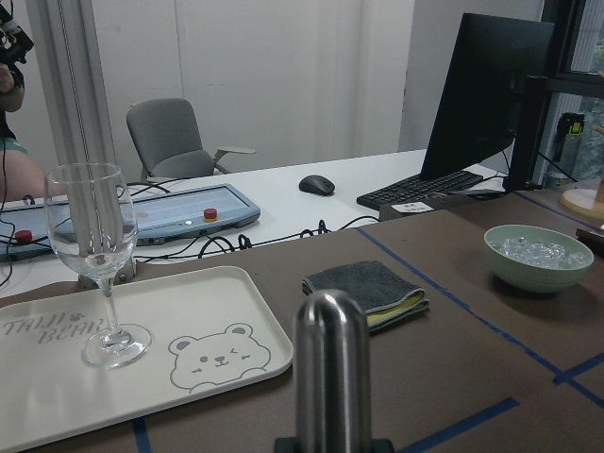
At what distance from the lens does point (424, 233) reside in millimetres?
746

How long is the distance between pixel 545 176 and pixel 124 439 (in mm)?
995

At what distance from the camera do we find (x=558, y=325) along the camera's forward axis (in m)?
0.52

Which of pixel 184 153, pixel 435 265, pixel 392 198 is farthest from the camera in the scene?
pixel 184 153

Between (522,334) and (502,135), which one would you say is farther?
(502,135)

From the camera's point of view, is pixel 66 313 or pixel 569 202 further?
pixel 569 202

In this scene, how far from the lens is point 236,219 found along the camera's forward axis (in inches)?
38.09

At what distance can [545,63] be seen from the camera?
0.98 meters

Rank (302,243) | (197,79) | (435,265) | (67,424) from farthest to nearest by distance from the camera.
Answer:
(197,79) > (302,243) > (435,265) > (67,424)

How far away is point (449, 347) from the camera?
1.580 feet

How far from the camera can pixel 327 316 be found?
0.456 feet

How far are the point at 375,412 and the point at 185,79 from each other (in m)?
2.04

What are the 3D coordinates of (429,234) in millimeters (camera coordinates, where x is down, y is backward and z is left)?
(11, -743, -217)

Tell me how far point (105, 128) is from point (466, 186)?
908 mm

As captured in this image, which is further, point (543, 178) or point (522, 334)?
point (543, 178)

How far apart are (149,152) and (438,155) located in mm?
1287

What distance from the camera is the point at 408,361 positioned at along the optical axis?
460 mm

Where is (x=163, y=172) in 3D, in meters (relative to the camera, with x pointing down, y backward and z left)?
(-0.230, -1.799, 0.568)

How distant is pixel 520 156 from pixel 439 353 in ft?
2.12

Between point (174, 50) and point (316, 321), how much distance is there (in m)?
2.19

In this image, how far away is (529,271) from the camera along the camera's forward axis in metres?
0.54

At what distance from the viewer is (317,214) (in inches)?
40.90

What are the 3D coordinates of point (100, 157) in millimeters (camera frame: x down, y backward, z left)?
(-83, -512, 236)
